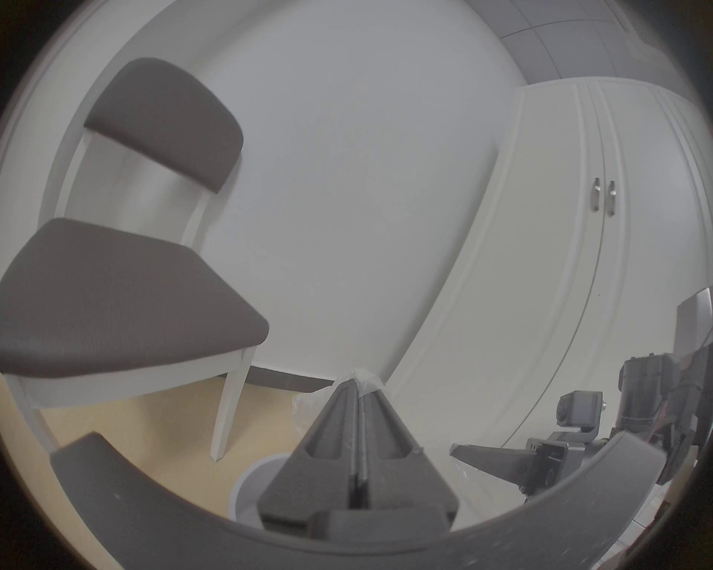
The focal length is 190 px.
(1) What's the extra depth of point <476, 201> beyond point <355, 267> (centimeters)?
Solution: 16.0
(2) What's the extra depth of point <469, 207> beyond point <338, 292> (centimeters)?
Solution: 14.7
(3) What's the extra depth of point <349, 319> beyond point <286, 294> (centimeters)?
Solution: 13.7
(4) camera to point <446, 163> distance pls
I need it in centimeters.
Solution: 71.0
